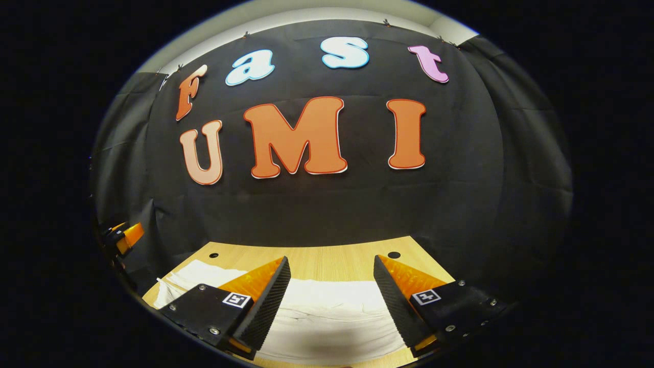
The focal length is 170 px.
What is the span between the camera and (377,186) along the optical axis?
2.007 ft

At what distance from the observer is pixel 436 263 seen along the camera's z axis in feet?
1.532

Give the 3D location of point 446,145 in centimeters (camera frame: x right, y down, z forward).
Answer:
(51.4, -21.0, 55.1)

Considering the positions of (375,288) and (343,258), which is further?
(343,258)

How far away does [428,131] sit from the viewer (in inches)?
20.95

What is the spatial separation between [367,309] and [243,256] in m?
0.595

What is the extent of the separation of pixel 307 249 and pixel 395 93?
2.744ft

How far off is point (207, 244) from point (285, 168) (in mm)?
717

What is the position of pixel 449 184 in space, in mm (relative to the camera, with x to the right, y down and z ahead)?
(566, -18, 610)

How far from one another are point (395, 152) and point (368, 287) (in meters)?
0.539

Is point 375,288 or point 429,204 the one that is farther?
point 429,204

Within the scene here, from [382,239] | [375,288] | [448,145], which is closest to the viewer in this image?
[375,288]

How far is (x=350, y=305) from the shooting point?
0.342 meters

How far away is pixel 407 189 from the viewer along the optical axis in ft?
2.042

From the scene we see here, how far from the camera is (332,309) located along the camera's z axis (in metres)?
0.329

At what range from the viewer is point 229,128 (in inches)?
20.07

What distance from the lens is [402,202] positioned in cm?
64.3

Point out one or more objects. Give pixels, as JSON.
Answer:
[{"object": "trousers", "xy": [332, 320]}]
